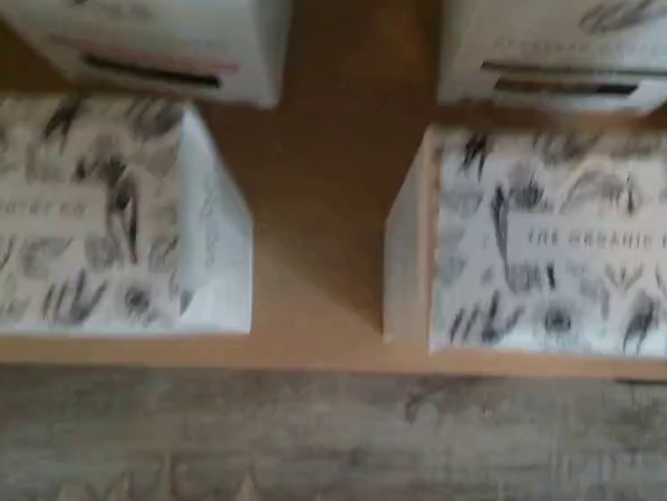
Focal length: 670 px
Relative to the camera, the spot at (x=544, y=369) sits at a depth of 371 mm.
The spot at (x=232, y=460) is at a depth of 430 mm.
The estimated depth of the spot at (x=654, y=215) from the camera is 190 mm.
